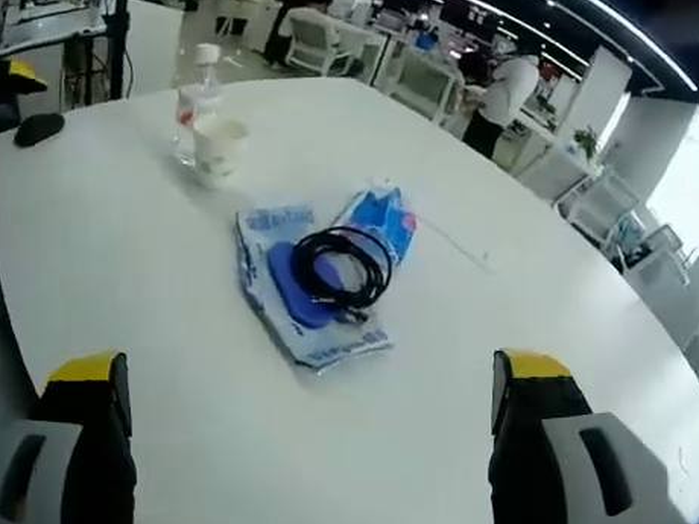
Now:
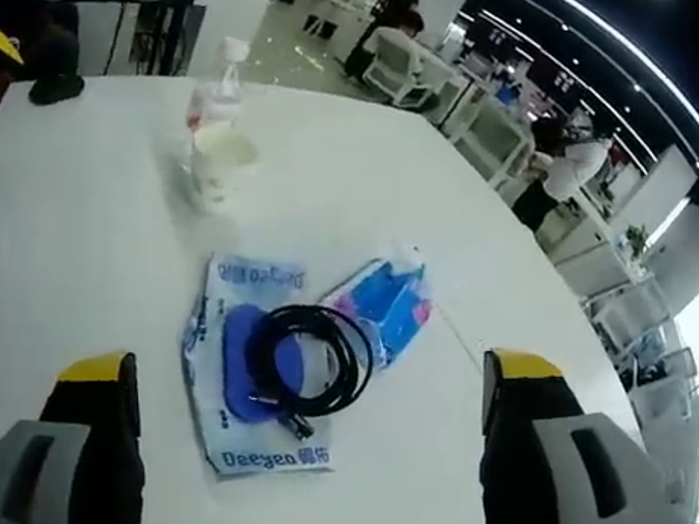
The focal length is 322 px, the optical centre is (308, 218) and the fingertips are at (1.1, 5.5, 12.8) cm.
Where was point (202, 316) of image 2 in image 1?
[249, 259]
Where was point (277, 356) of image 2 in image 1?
[318, 272]
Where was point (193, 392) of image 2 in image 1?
[265, 315]
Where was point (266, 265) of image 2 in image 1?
[281, 210]
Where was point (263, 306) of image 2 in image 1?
[291, 240]
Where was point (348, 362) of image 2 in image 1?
[370, 263]
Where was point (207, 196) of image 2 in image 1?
[216, 173]
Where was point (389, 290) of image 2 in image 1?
[379, 211]
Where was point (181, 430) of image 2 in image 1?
[267, 350]
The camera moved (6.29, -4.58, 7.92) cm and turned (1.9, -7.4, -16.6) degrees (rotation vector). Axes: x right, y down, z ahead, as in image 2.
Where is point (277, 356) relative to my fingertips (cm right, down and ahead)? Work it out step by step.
Match in image 1: (318, 272)
Lens distortion: too large to triangulate
Depth: about 26.6 cm
Right of the camera: about -2.7 cm
Down from the camera: about 12.3 cm
From the fingertips = (right, down, depth) - fingertips = (-2.7, 12.3, 26.6) - (1.1, 5.5, 12.8) = (-3.8, 6.8, 13.8) cm
Between the fingers? no
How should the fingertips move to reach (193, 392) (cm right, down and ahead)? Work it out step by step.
Match in image 1: (265, 315)
Lens distortion: too large to triangulate
Depth: about 21.6 cm
Right of the camera: about -9.1 cm
Down from the camera: about 13.8 cm
From the fingertips = (right, down, depth) - fingertips = (-9.1, 13.8, 21.6) - (1.1, 5.5, 12.8) = (-10.2, 8.3, 8.8) cm
Between the fingers? no
